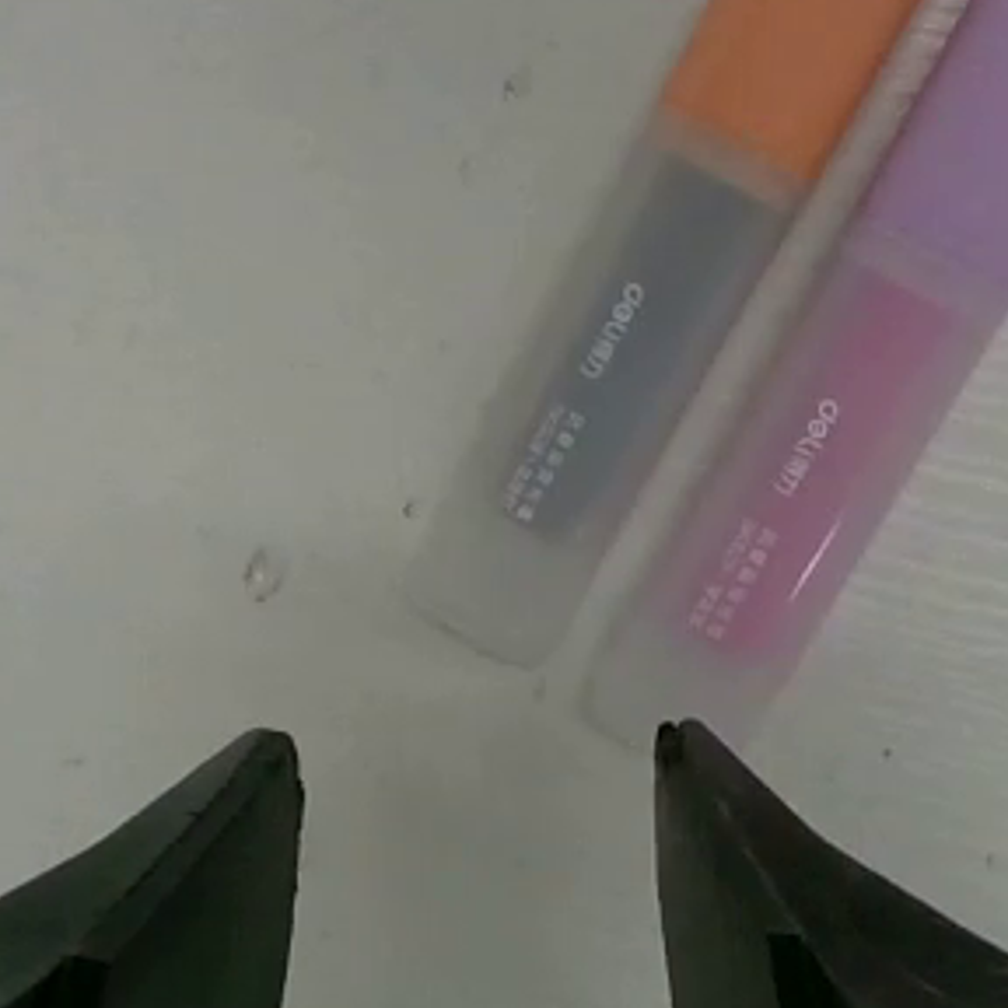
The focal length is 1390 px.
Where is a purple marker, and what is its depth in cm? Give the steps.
Pixel: (887, 341)
Edges: (806, 307), (958, 393)
Size in the image = √((958 - 806)² + (393 - 307)²) = 175 px
True size ≈ 2.3 cm
Depth = focal length · true size / size in the image = 1390 · 2.3 / 175 = 18.3 cm
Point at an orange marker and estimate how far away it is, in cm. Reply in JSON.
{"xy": [698, 215], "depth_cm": 18.0}
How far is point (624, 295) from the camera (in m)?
0.185
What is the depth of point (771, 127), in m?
0.175
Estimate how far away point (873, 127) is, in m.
0.188
